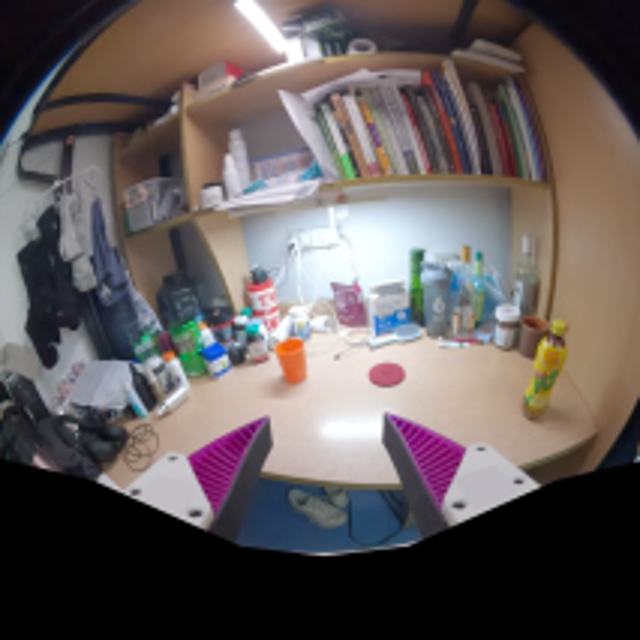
**Question:** Is the upright orange cup near [292, 359] nearer to the point the photo was taken from than the bench near [350, 419]? Return JSON.
**Answer:** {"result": false}

**Question:** Do you think point [341, 151] or point [449, 335] is closer to the camera? Return JSON.
**Answer:** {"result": "point [341, 151]"}

**Question:** I need to know: is point [166, 217] over 300 millimetres from the camera? Return JSON.
**Answer:** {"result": true}

**Question:** How far is the upright orange cup near [292, 359] to point [449, 335], in millimeters? A rough figure will do. Return JSON.
**Answer:** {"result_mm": 473}

**Question:** I want to know how far point [235, 187] is from the camera. (in millimeters) A rough figure will do. Return JSON.
**Answer:** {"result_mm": 611}

**Question:** Depth estimate for point [193, 244], please. (in millimeters) A rough figure will do. Return JSON.
**Answer:** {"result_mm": 1063}

**Question:** what depth is point [458, 398] at
(in millimeters) A rough figure will do. Return JSON.
**Answer:** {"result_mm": 501}

**Question:** Quick one: depth of point [380, 142], in millimeters? A rough figure will do. Return JSON.
**Answer:** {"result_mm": 510}

